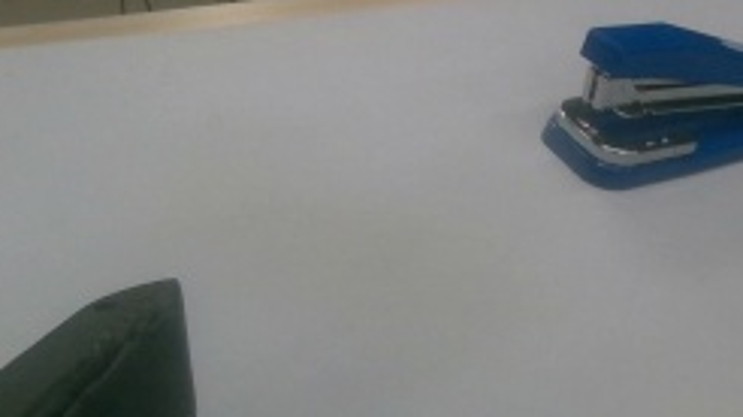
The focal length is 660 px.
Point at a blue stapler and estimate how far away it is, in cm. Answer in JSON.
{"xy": [687, 104], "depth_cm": 29.5}
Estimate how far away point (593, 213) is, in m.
0.270
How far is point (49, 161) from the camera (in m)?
0.277
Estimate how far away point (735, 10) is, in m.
0.467
